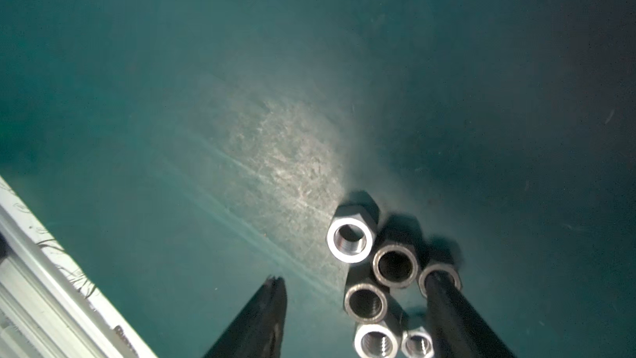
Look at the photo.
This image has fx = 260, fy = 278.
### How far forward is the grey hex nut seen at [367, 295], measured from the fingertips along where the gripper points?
1.2 in

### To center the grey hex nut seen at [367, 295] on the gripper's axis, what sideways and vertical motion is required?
0.4 in right and 1.5 in down

